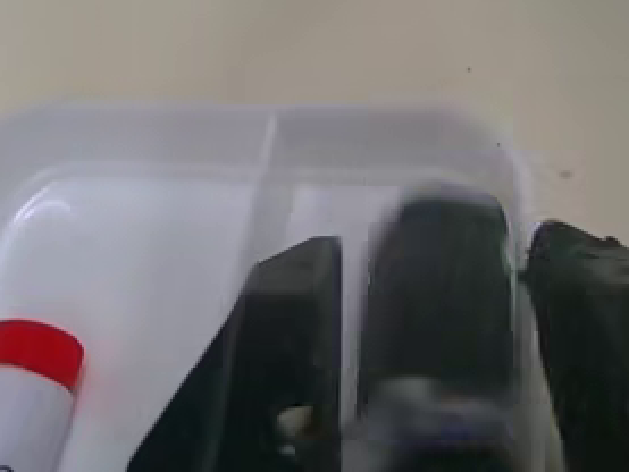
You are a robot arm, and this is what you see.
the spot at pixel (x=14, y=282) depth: 15.0cm
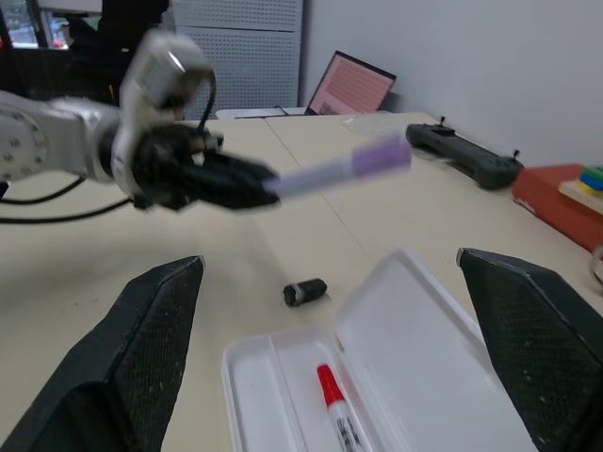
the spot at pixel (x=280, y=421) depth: 24.9cm
